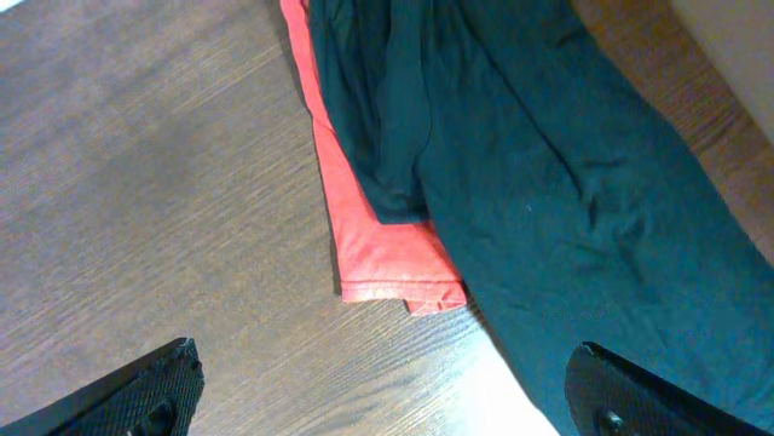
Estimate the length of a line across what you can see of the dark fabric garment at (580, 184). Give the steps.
True size ≈ 19.9 cm
Endpoints: (465, 280), (661, 117)
Apparent size = √((661 - 465)² + (280 - 117)²) = 255 px
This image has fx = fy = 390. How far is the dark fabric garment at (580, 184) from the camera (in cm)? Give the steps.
Distance from the camera = focal length × true size / apparent size = 390 × 19.9 / 255 = 30.4 cm
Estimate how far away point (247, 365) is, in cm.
29.7
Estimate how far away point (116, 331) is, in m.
0.295
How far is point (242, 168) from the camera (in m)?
0.312
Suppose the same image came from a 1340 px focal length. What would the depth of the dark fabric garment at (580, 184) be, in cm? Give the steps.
Distance from the camera = focal length × true size / apparent size = 1340 × 19.9 / 255 = 104.6 cm
